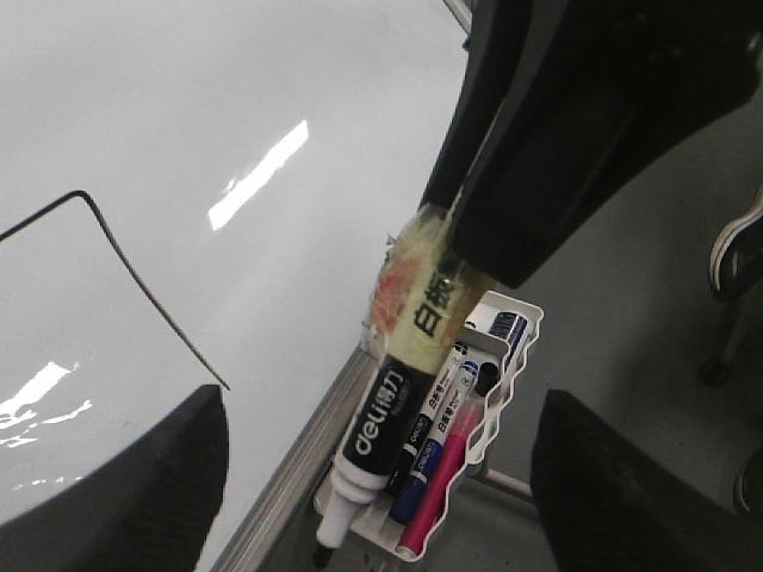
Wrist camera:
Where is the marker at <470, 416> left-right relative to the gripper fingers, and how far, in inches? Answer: right: 3.0 in
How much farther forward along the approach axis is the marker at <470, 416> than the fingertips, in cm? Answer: approximately 30.2 cm
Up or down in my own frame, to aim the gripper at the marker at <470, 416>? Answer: down
